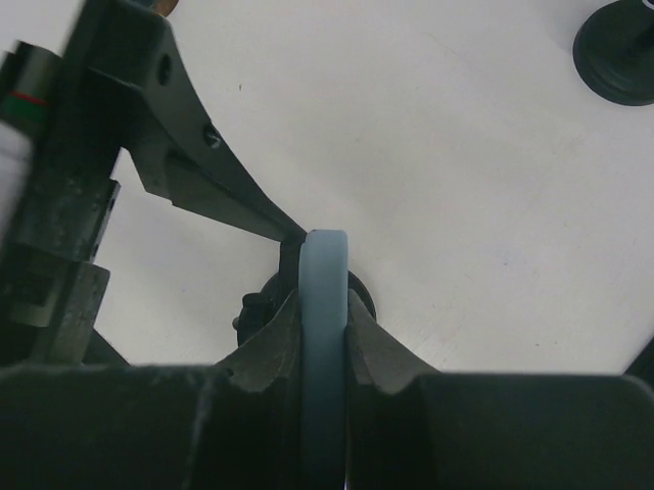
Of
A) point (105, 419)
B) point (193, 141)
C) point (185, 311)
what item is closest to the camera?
point (105, 419)

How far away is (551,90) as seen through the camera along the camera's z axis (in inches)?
15.83

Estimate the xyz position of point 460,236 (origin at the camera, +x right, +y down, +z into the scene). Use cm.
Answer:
(12.6, -1.3, 37.9)

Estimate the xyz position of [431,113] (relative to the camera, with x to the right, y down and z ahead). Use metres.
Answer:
(0.105, -0.138, 0.402)

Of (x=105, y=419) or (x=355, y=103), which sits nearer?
(x=105, y=419)

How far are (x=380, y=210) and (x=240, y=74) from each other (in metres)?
0.207

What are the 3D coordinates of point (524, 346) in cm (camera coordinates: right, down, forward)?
(17.8, 8.7, 36.0)

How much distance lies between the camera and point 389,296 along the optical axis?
0.371 meters

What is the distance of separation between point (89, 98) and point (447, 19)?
0.422 metres

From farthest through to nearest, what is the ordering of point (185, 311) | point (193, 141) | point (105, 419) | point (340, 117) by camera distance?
point (340, 117) > point (185, 311) > point (193, 141) > point (105, 419)

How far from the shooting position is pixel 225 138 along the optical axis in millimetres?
404

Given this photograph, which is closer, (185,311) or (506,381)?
(506,381)

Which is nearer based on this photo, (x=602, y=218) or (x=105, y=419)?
(x=105, y=419)

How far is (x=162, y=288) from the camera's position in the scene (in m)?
0.379

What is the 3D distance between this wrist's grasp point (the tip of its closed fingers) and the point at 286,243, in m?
0.046

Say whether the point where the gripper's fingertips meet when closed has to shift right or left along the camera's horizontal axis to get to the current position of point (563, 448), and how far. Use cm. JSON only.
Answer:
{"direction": "right", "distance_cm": 1.9}

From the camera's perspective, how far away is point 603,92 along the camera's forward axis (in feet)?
1.294

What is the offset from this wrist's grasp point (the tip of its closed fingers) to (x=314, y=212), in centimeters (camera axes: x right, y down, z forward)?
(-1.2, -5.4, 23.8)

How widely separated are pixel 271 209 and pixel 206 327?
238mm

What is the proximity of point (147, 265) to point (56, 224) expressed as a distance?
294mm

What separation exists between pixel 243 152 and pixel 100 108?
296 millimetres

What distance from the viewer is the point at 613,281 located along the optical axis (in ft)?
1.204

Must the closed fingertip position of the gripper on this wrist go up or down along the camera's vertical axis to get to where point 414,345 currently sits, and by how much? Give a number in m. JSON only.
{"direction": "down", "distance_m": 0.069}

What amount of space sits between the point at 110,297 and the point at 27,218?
321 mm

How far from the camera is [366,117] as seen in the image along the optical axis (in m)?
0.403

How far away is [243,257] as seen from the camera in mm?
381

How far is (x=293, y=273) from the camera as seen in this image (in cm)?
17.4
